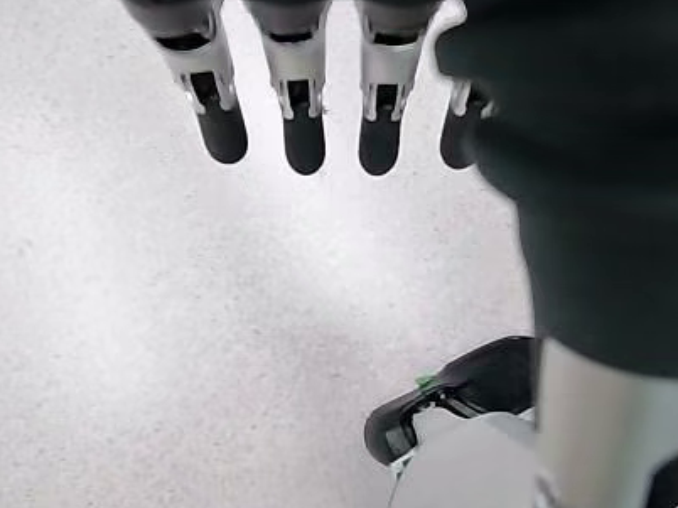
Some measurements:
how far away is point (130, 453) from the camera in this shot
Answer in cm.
roughly 47 cm
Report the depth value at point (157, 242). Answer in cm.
roughly 53 cm
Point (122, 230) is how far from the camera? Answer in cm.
roughly 53 cm
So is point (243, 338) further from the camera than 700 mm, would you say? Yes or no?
no
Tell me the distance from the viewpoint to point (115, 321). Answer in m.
roughly 0.51 m
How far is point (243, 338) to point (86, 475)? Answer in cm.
roughly 19 cm
